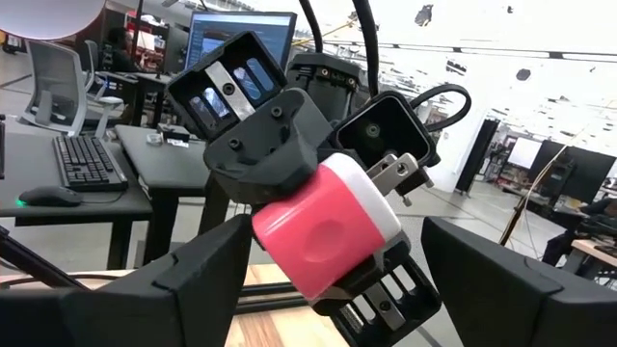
the charger near (323, 231) lateral displacement ... 0.7 cm left.
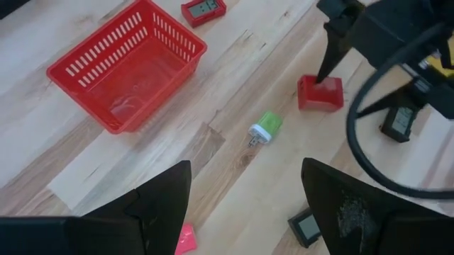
the red basket near (128, 65) lateral displacement ... 15.4 cm left.
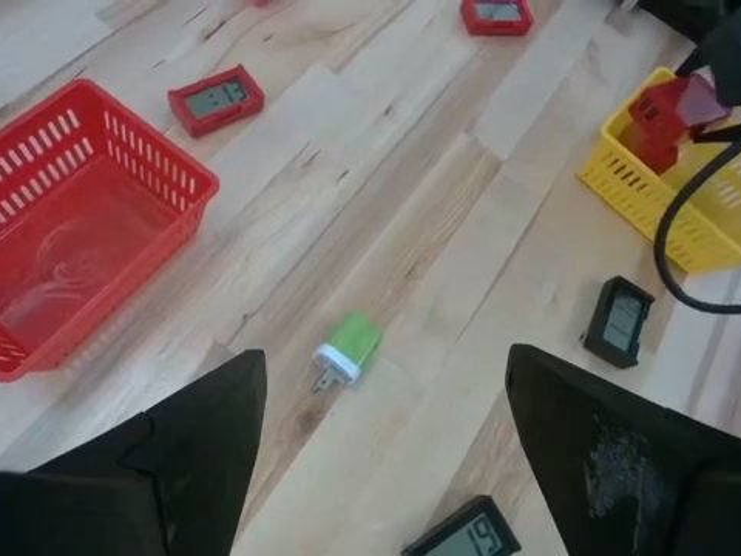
the green block near (349, 351) lateral displacement ... 1.0 cm left.
